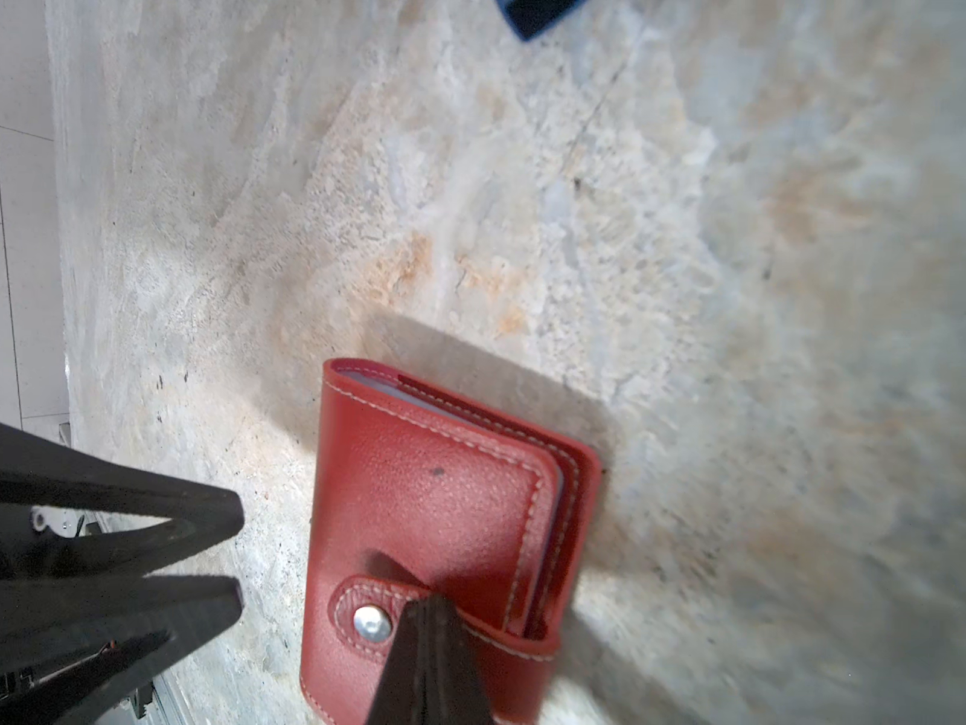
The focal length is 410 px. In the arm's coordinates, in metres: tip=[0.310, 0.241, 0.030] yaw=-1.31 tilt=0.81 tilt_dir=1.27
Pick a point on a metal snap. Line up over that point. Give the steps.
Metal snap: at (372, 624)
Where the gripper would land: (471, 588)
Error right in the image ~ -0.010 m
Error up in the image ~ 0.000 m
Image right, in the arm's axes = (cos(yaw), sin(yaw)) = (cos(-1.31), sin(-1.31)) = (0.258, -0.966)
Image up, in the arm's axes = (-sin(yaw), cos(yaw)) = (0.966, 0.258)
Move = error right * image right + error up * image up = -0.010 * (0.258, -0.966) + 0.000 * (0.966, 0.258) = (-0.003, 0.010) m
Target = tip + move = (0.310, 0.241) + (-0.003, 0.010) = (0.307, 0.251) m
Distance to move = sqrt((-0.003)**2 + 0.010**2) = 0.010 m
Lined up before the move (within 0.02 m)? 0.010 < 0.02, so yes
